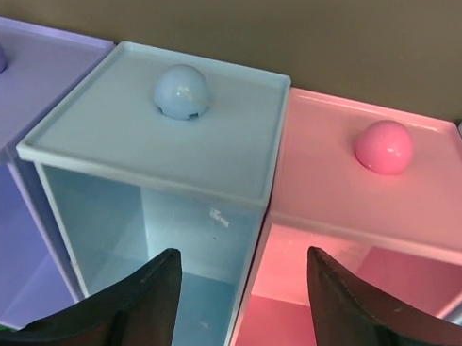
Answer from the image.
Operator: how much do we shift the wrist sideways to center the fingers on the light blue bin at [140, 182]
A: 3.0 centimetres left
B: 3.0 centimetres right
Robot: A
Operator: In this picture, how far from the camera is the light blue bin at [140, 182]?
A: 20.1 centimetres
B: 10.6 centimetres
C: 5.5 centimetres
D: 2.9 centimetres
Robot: B
